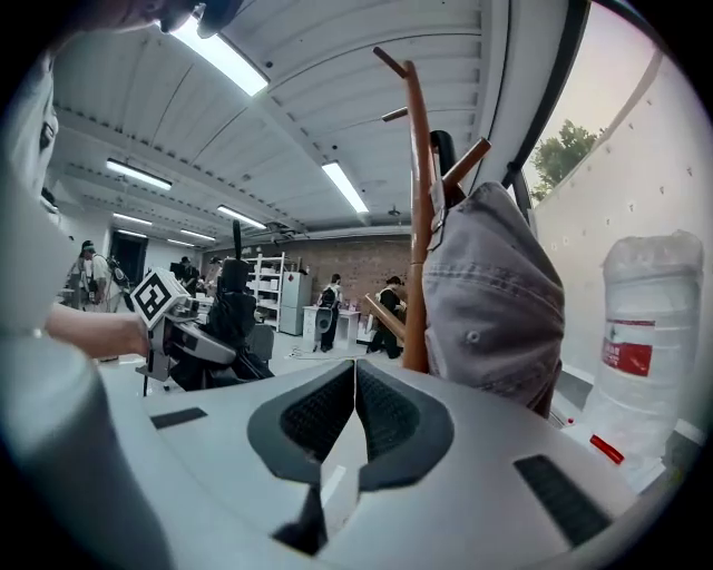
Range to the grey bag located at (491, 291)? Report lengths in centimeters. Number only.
7.7

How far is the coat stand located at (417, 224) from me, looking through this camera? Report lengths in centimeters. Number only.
18.2

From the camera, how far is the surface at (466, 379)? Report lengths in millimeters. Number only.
76

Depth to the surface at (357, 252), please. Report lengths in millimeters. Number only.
3929

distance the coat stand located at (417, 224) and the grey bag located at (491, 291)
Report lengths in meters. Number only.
0.126

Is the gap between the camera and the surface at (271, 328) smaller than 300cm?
yes

